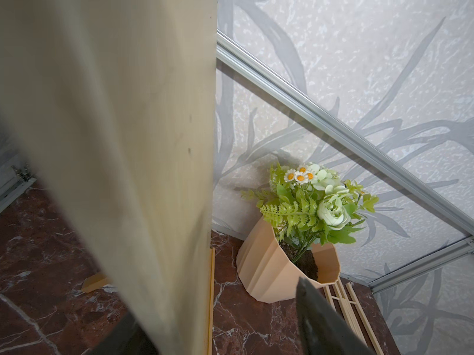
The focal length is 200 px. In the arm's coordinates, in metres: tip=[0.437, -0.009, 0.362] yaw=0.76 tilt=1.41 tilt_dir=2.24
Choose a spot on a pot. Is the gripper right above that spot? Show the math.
Pot: at (268, 272)
Spot straight below the gripper: below the picture
Offset right in the picture ≈ 0.223 m
Offset up in the picture ≈ 0.171 m
Picture right, in the arm's axes = (cos(yaw), sin(yaw)) = (cos(0.76), sin(0.76)) = (0.725, 0.689)
Picture up, in the arm's axes = (-sin(yaw), cos(yaw)) = (-0.689, 0.725)
Move = offset right × picture right + offset up × picture up = 0.223 × (0.725, 0.689) + 0.171 × (-0.689, 0.725) = (0.044, 0.278) m
Goal = tip + move = (0.437, -0.009) + (0.044, 0.278) = (0.481, 0.269) m
Length of the move = √(0.044² + 0.278²) = 0.281 m
Lined up (within 0.02 m)? 0.281 ≥ 0.02, so no
